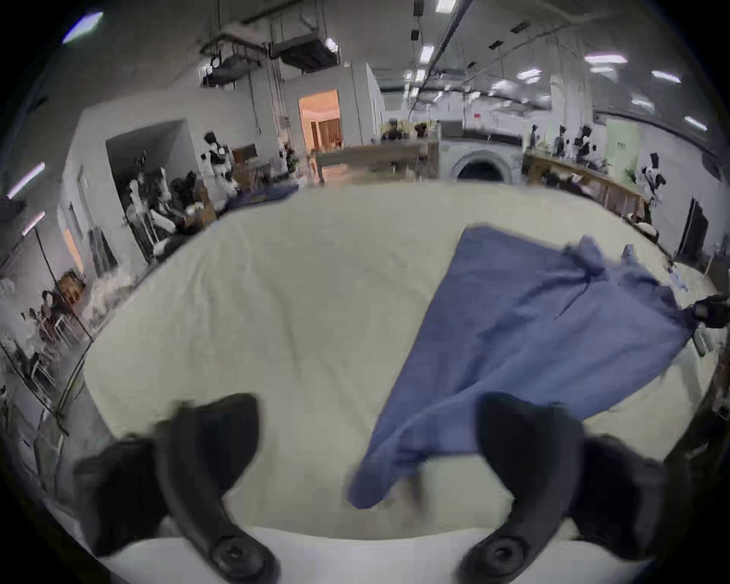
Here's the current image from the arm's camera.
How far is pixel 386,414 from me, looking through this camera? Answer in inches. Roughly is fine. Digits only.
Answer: 7
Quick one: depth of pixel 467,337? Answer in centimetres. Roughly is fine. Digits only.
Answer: 22
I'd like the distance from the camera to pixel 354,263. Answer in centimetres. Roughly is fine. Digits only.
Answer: 36
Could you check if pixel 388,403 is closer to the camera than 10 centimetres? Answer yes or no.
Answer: no
